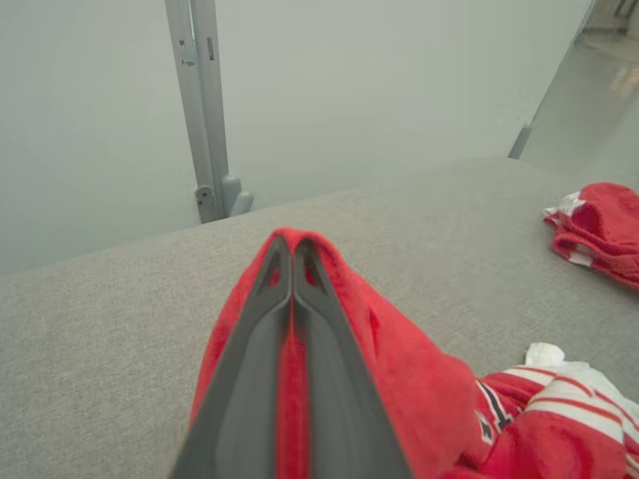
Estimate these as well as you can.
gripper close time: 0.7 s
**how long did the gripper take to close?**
0.7 s

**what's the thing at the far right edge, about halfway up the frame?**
red and white cloth

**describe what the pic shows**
A gripper holds up red fabric over a grey surface, with more red and white cloth to the right and a pale panel with a metal post behind.

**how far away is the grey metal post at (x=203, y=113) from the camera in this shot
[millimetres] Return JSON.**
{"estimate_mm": 519}

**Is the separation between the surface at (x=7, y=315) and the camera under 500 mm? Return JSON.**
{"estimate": true}

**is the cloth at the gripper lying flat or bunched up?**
It's bunched up and raised to a peak at the gripper tips.

